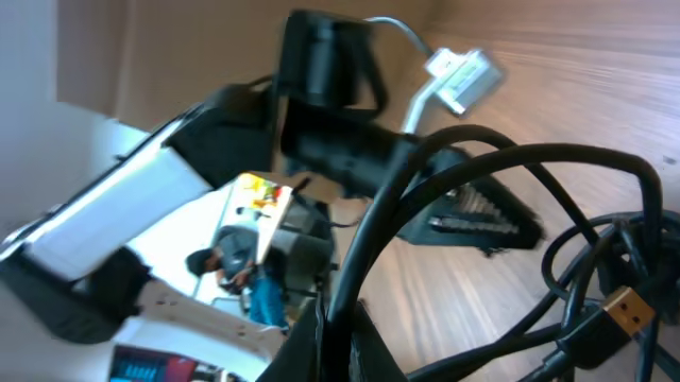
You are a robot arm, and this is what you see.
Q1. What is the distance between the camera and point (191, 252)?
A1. 274.9 cm, roughly.

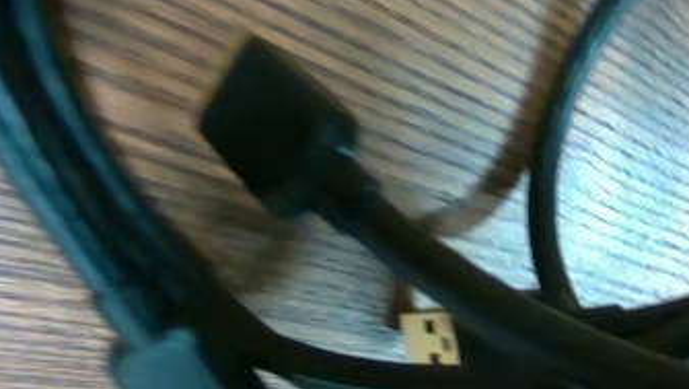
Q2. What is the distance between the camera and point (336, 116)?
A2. 8.2 cm, roughly.

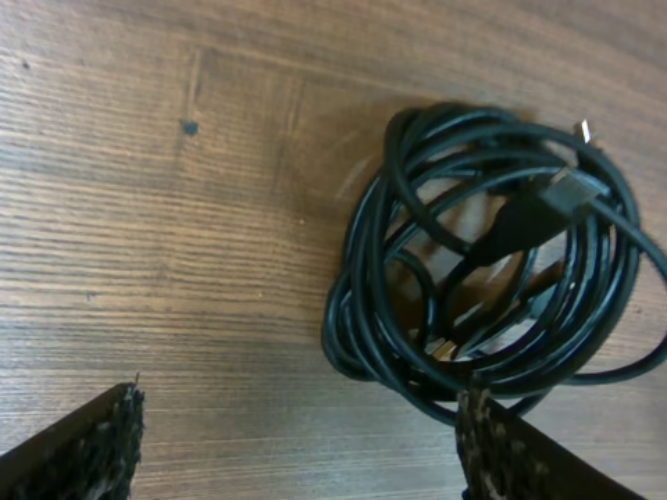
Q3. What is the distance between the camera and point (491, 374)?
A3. 18.6 cm, roughly.

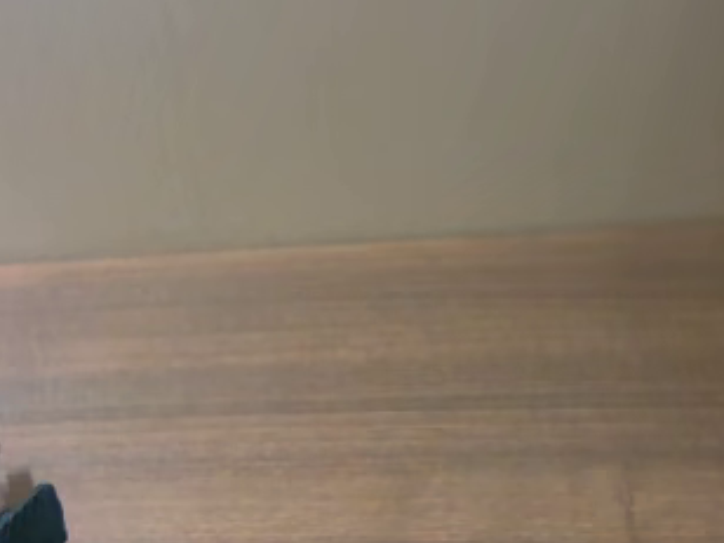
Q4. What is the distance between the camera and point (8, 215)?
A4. 67.5 cm, roughly.

